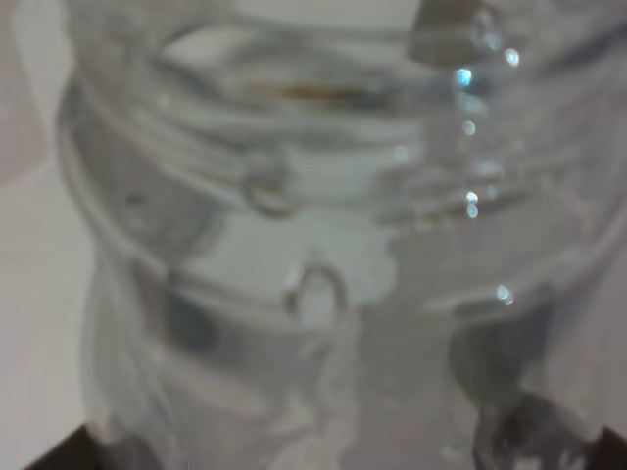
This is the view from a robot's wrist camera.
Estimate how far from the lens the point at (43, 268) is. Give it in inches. About 11.1 in from the camera.
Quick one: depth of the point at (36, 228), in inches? The depth is 10.3 in.
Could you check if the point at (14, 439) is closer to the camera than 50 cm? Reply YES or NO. YES.
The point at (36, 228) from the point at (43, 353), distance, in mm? About 102 mm.
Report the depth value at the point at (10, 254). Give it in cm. Approximately 25.9 cm.
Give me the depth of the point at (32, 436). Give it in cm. Depth: 36.6 cm.
